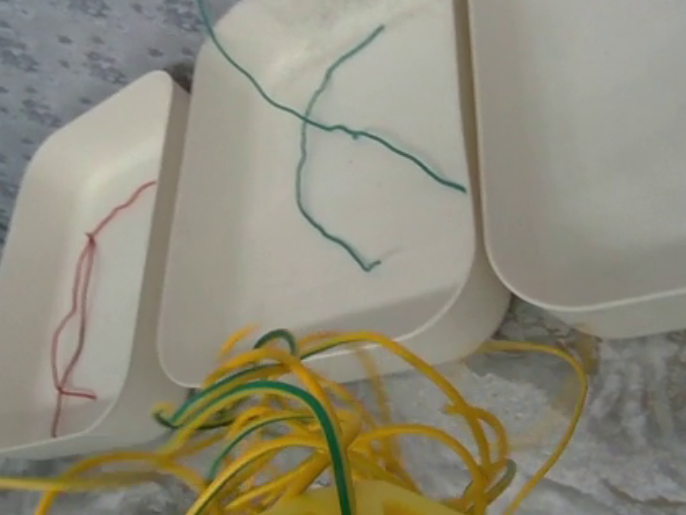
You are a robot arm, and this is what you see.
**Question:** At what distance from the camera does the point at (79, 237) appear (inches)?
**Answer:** 29 inches

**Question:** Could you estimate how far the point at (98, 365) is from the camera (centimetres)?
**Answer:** 63 centimetres

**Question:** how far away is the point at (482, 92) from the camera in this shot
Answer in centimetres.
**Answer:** 38 centimetres

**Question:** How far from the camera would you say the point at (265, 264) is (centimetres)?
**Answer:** 54 centimetres

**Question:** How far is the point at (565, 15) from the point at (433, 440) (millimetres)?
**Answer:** 308 millimetres

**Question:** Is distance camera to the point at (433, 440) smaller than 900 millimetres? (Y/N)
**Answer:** Y

